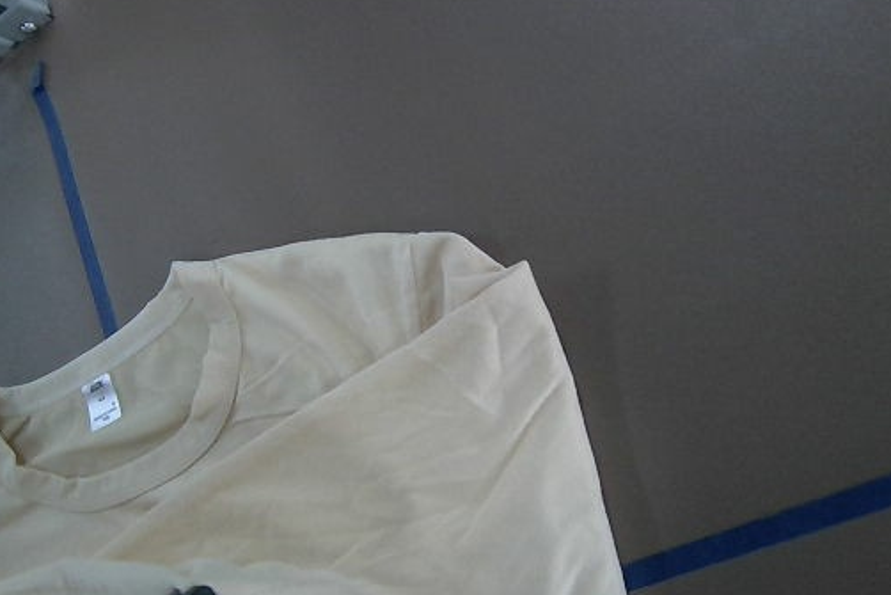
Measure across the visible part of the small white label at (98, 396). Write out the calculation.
Actual size ≈ 2.5 cm
Edges: (93, 381), (108, 424)
Apparent size = √((108 - 93)² + (424 - 381)²) = 46 px
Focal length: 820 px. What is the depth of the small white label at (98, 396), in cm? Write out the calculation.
Distance from the camera = focal length × actual size / apparent size = 820 × 2.5 / 46 = 44.6 cm
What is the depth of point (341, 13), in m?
0.38
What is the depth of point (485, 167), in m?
0.35
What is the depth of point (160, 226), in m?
0.42
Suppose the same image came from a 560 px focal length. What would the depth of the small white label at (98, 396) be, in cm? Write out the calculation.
Distance from the camera = focal length × actual size / apparent size = 560 × 2.5 / 46 = 30.4 cm
